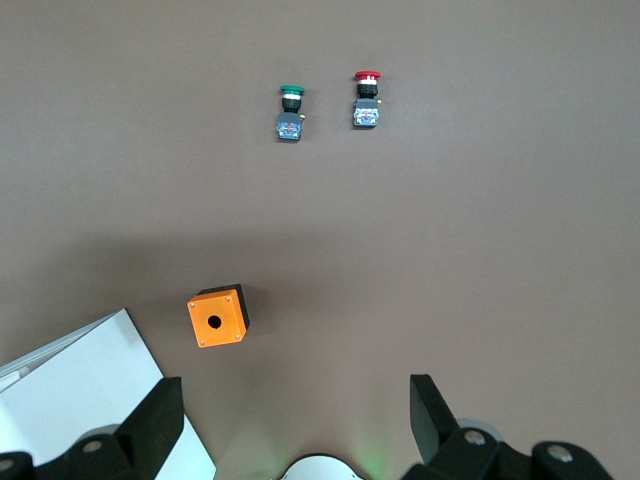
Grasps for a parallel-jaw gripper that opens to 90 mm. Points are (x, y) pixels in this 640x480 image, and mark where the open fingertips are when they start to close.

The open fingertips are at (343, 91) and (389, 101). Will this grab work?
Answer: Yes

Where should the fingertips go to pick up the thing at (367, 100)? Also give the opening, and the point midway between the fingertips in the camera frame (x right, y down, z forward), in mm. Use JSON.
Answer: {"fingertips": [[349, 100], [382, 100]], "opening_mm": 51, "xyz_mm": [66, -214, 585]}

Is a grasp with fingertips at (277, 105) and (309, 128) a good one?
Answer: Yes

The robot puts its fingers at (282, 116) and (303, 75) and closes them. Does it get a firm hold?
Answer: No

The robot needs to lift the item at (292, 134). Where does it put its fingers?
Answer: [[274, 112], [308, 115]]

